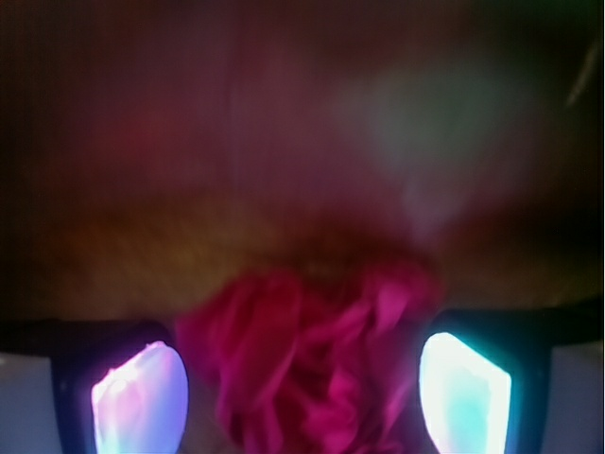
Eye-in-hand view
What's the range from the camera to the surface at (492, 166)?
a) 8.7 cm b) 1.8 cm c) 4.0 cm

a

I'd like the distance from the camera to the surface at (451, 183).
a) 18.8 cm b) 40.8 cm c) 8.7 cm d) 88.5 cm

c

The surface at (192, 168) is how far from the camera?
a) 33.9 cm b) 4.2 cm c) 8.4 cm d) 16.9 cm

c

